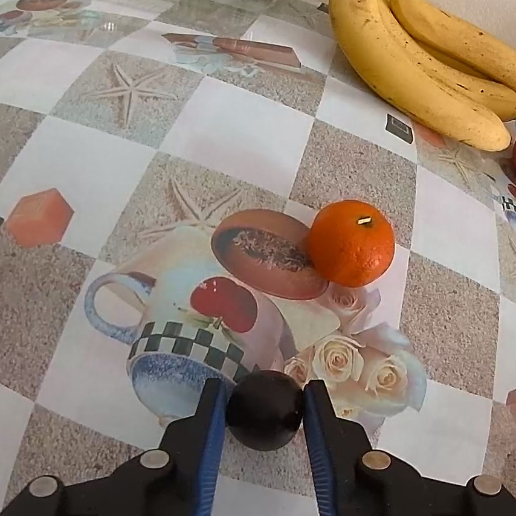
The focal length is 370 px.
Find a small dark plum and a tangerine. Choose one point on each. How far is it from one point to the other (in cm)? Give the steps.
Small dark plum: at (264, 412), depth ≈ 10.9 cm
Tangerine: at (351, 243), depth ≈ 13.5 cm
Gap across the image ≈ 6.4 cm
Depth gap = 13.5 - 10.9 = 2.6 cm
Straight-line distance = √(gap across the image² + depth gap²) = √(6.4² + 2.6²) = 6.9 cm
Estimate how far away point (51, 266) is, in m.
0.130
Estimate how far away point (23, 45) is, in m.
0.163
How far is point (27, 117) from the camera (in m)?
0.148
